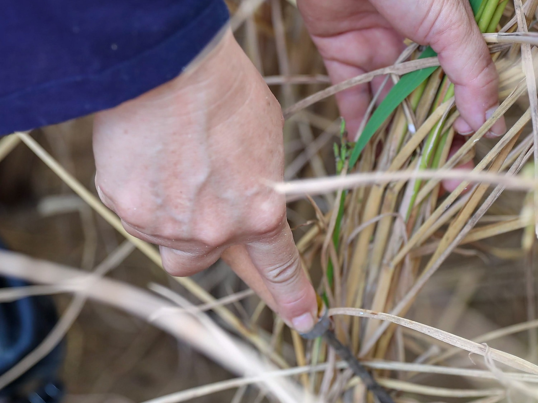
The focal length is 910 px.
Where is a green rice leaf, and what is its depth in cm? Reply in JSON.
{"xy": [390, 104], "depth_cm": 50.0}
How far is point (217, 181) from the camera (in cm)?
44.0
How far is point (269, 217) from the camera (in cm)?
44.5
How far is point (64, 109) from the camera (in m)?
0.42
